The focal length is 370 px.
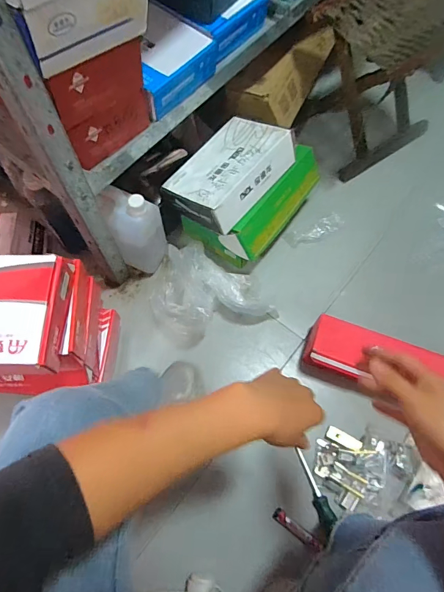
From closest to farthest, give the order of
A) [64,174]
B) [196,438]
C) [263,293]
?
[196,438] < [64,174] < [263,293]

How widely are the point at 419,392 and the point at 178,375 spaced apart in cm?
45.6

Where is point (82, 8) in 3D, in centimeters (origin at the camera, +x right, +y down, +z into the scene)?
(-14.8, -30.3, 40.9)

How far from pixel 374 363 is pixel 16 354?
0.420 metres

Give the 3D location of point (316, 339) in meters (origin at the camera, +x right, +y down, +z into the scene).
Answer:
(0.186, 0.087, 0.731)

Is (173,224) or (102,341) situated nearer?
(102,341)

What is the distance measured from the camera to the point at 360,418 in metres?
0.750

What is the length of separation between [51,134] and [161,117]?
216mm

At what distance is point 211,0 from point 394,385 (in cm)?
63.5

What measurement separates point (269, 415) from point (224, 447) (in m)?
0.050

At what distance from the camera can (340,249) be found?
0.899 metres

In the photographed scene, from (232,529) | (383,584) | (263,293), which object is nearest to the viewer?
(383,584)

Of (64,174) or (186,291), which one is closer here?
(64,174)

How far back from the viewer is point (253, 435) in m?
0.312

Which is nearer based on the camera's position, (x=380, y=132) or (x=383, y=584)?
(x=383, y=584)

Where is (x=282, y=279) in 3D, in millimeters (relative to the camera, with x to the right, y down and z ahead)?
(144, -38, 883)

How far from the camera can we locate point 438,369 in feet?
2.242

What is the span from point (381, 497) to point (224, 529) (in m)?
0.300

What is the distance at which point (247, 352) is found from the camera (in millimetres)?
798

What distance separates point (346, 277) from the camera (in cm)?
86.9

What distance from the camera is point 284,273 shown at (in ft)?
2.913

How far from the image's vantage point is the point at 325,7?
2.632 feet

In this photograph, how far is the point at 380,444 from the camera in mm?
726
